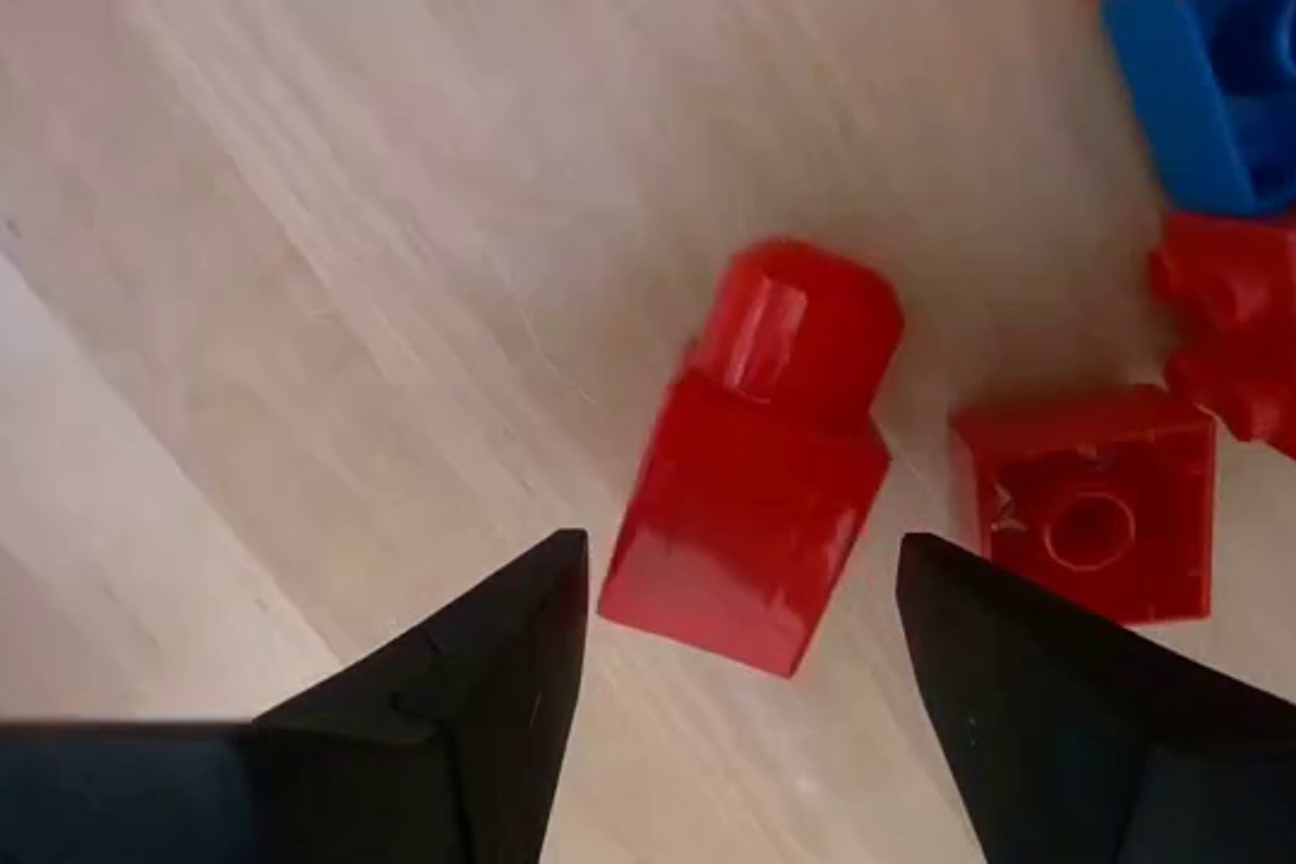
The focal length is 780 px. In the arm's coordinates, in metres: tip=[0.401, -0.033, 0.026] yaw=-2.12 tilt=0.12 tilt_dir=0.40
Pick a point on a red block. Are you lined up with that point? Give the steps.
Red block: pixel (766, 454)
Spot straight below the gripper: (753, 565)
Gap right in the image: about 0.001 m
Gap up in the image: about 0.017 m
Image right, in the arm's axes = (cos(yaw), sin(yaw)) = (cos(-2.12), sin(-2.12)) = (-0.522, -0.853)
Image up, in the arm's axes = (-sin(yaw), cos(yaw)) = (0.853, -0.522)
Move = gap right * image right + gap up * image up = 0.001 * (-0.522, -0.853) + 0.017 * (0.853, -0.522) = (0.014, -0.010) m
Target = tip + move = (0.401, -0.033) + (0.014, -0.010) = (0.415, -0.043) m
Distance to move = sqrt(0.014^2 + (-0.010)^2) = 0.017 m
Lined up (within 0.02 m)? 0.017 < 0.02, so yes
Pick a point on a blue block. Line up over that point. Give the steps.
Blue block: pixel (1285, 85)
Spot straight below the gripper: (753, 565)
Gap right in the image: about 0.063 m
Gap up in the image: about 0.064 m
Image right, in the arm's axes = (cos(yaw), sin(yaw)) = (cos(-2.12), sin(-2.12)) = (-0.522, -0.853)
Image up, in the arm's axes = (-sin(yaw), cos(yaw)) = (0.853, -0.522)
Move = gap right * image right + gap up * image up = 0.063 * (-0.522, -0.853) + 0.064 * (0.853, -0.522) = (0.022, -0.087) m
Target = tip + move = (0.401, -0.033) + (0.022, -0.087) = (0.423, -0.120) m
Distance to move = sqrt(0.022^2 + (-0.087)^2) = 0.090 m
Lined up to begin with (within 0.02 m)? 0.090 >= 0.02, so no
